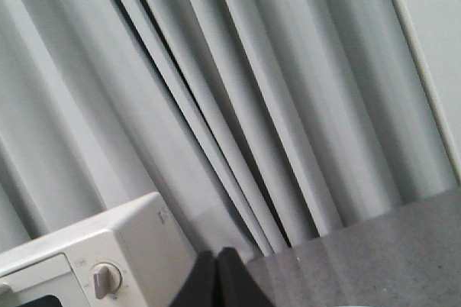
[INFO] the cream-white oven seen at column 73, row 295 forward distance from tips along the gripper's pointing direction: 0.26 meters.
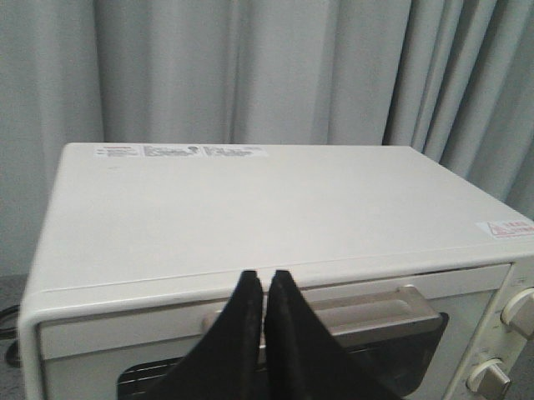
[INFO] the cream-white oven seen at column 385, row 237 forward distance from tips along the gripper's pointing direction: 0.15 meters.
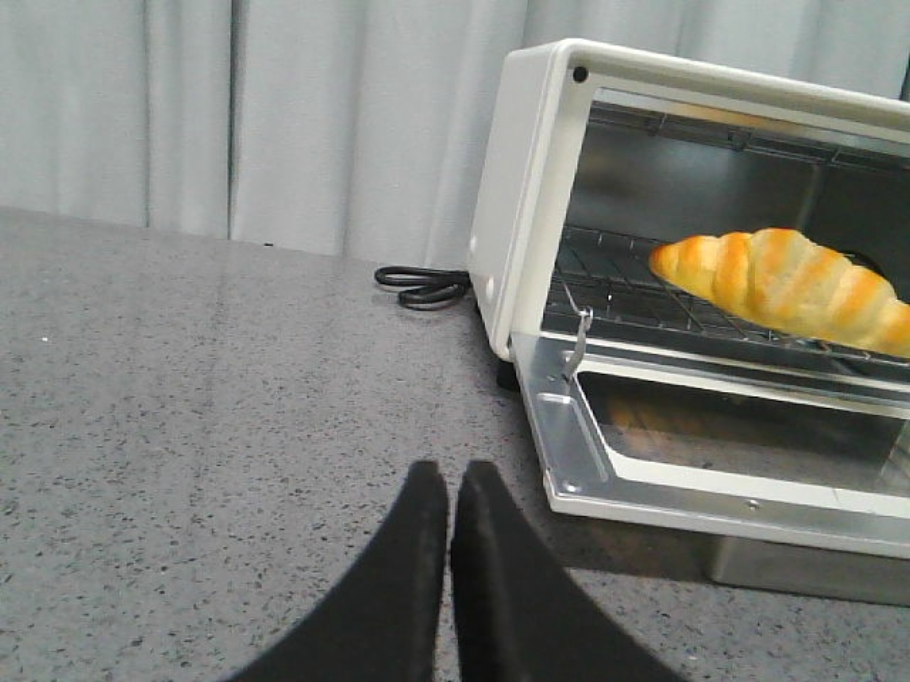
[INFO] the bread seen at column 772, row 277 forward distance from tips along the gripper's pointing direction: 0.26 meters.
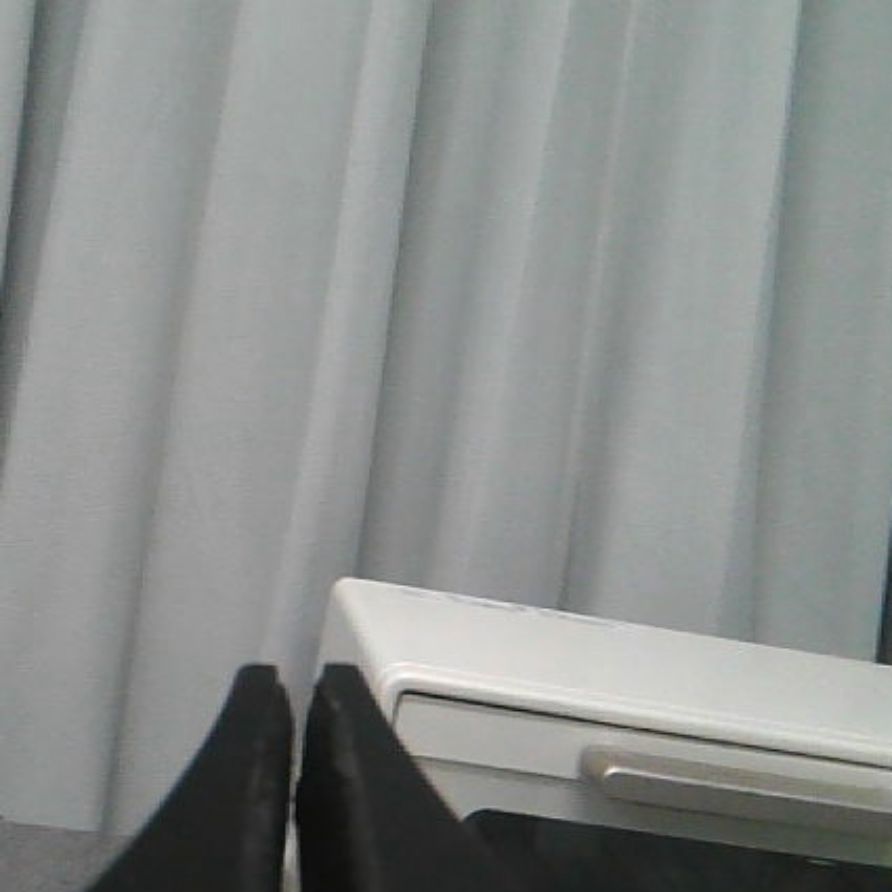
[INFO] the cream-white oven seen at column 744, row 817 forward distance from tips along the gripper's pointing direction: 0.23 meters.
